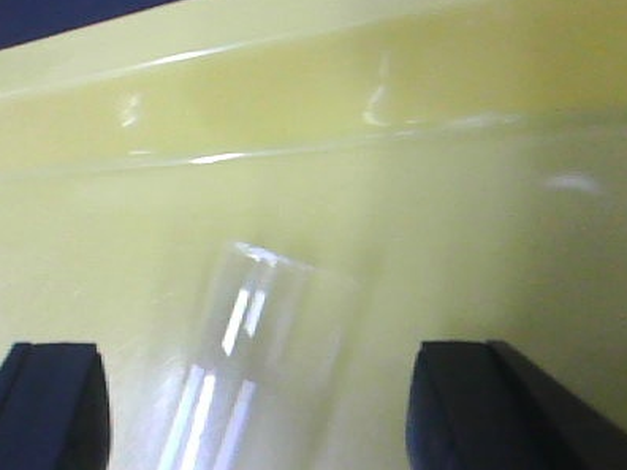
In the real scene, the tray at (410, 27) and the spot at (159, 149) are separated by 3.6 inches, point to point.
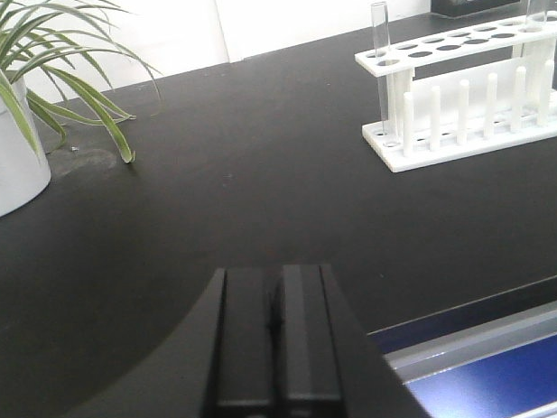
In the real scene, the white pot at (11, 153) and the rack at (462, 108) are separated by 19.0 inches, point to point.
